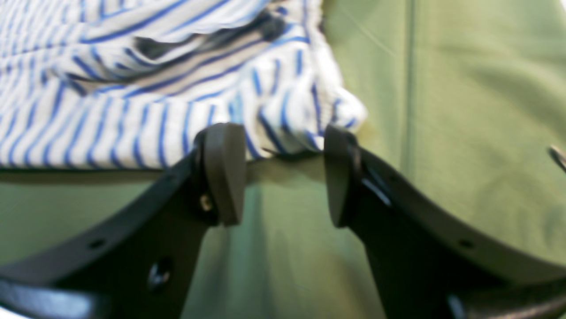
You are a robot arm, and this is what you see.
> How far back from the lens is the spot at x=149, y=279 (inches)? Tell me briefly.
Measured from the camera, the spot at x=149, y=279 is 2.5 in away.
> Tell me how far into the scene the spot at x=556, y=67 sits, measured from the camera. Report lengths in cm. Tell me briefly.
The spot at x=556, y=67 lies at roughly 19.7 cm from the camera.
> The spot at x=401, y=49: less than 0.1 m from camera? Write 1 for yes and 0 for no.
0
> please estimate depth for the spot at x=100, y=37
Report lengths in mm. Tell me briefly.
The estimated depth of the spot at x=100, y=37 from the camera is 206 mm.
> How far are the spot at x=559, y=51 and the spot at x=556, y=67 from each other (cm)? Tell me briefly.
The Euclidean distance from the spot at x=559, y=51 to the spot at x=556, y=67 measures 1.8 cm.
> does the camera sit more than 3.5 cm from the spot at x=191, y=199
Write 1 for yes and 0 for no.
1
